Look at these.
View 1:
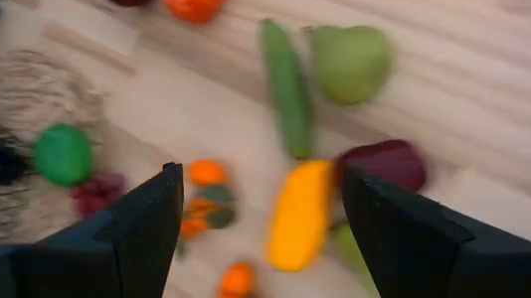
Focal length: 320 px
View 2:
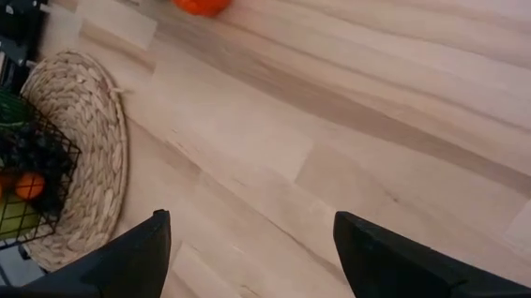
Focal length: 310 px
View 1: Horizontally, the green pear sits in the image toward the right.
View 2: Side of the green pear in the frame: left.
